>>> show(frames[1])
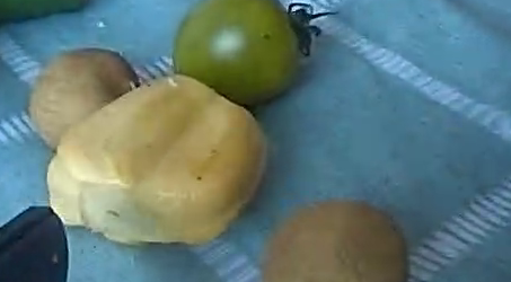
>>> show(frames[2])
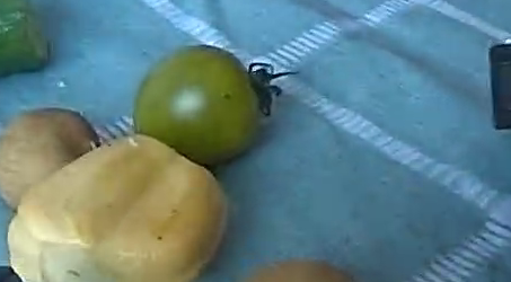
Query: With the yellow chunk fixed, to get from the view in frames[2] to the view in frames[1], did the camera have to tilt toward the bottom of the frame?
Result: yes
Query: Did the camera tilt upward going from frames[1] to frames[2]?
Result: yes
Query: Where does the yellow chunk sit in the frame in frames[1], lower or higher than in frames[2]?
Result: higher
